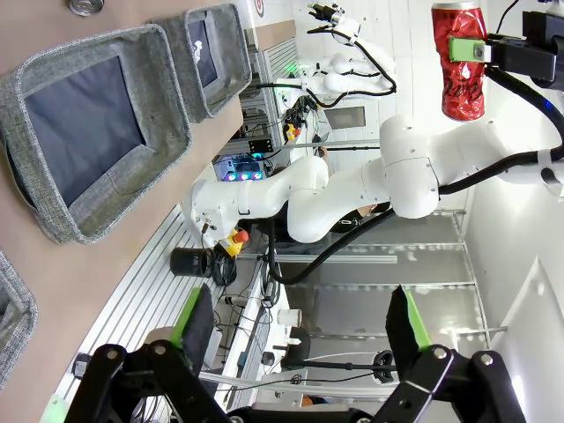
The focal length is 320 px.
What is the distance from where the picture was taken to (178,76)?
0.527m

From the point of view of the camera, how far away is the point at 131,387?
0.087 m

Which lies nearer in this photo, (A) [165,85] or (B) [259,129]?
(A) [165,85]

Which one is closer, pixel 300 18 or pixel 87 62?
pixel 87 62

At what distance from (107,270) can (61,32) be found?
1.173 ft

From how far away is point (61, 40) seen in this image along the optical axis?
12.17 inches

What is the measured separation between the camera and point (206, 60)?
2.311 feet

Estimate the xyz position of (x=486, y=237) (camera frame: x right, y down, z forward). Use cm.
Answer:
(216.8, 23.9, 298.3)

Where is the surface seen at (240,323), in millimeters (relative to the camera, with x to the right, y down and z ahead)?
(-154, 375, 1058)

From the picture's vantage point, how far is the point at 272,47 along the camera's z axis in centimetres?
181.5

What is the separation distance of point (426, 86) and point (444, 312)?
7.620ft

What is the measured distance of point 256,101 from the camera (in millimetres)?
1848

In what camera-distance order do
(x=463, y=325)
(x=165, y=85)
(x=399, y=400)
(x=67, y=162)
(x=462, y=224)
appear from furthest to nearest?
(x=462, y=224), (x=463, y=325), (x=165, y=85), (x=67, y=162), (x=399, y=400)

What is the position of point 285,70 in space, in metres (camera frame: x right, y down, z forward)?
(0.002, -1.014, 2.099)

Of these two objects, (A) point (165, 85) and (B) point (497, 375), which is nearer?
(B) point (497, 375)

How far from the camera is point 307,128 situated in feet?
7.049

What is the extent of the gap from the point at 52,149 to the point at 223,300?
0.911 meters

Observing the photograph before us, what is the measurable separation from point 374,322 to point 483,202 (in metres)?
1.755

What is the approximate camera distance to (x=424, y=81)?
9.262 ft

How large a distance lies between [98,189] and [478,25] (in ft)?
1.658

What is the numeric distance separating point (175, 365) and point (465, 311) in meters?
3.551

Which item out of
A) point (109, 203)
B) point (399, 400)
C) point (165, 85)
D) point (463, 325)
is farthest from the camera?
point (463, 325)

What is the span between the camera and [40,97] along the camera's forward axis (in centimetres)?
29.3
